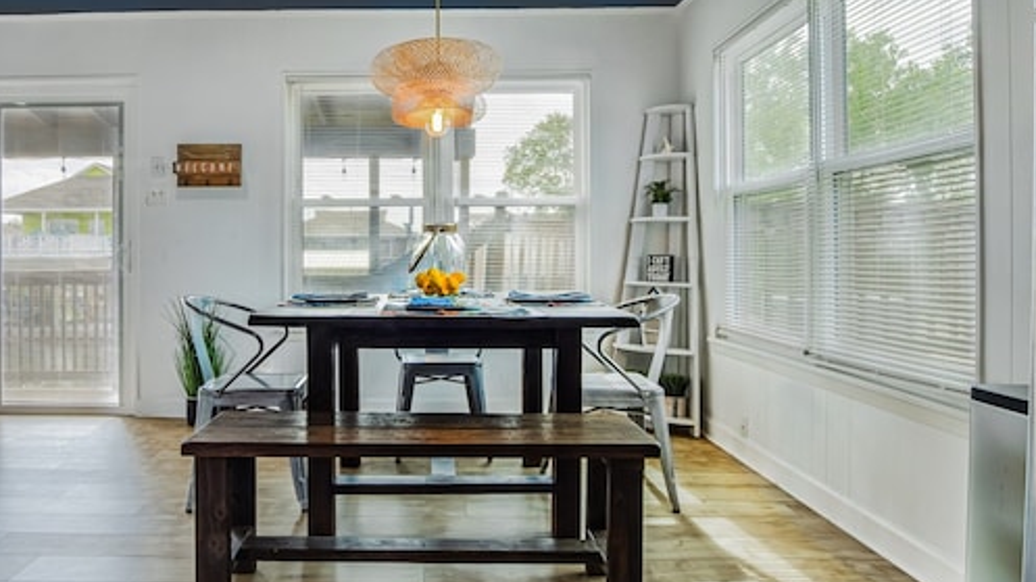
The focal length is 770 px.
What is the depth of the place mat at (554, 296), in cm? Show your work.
Endpoints: (506, 297), (592, 297)
True size ≈ 33.1 cm
Size in pixels = 592 - 506 = 86 px
Distance = focal length * true size / size in pixels = 770 * 33.1 / 86 = 296.4 cm
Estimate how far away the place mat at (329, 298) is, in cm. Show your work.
Endpoints: (289, 299), (370, 297)
True size ≈ 31.1 cm
Size in pixels = sqrt((370 - 289)^2 + (299 - 297)^2) = 81 px
Distance = focal length * true size / size in pixels = 770 * 31.1 / 81 = 295.6 cm
